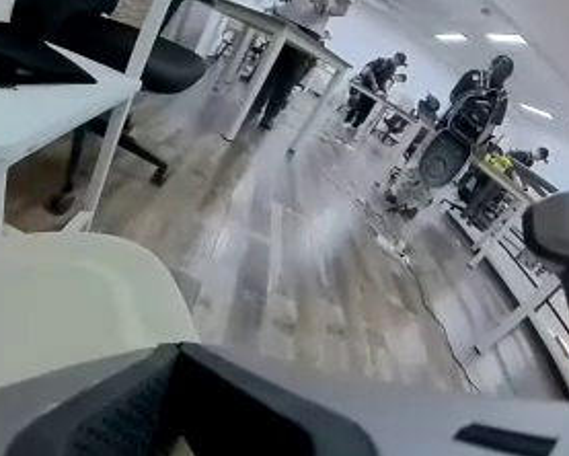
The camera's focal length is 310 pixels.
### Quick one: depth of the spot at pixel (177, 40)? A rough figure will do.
around 2.5 m

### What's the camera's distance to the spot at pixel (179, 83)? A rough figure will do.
around 0.7 m

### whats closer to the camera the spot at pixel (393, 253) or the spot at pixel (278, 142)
the spot at pixel (393, 253)

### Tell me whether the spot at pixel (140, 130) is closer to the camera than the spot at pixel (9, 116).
no

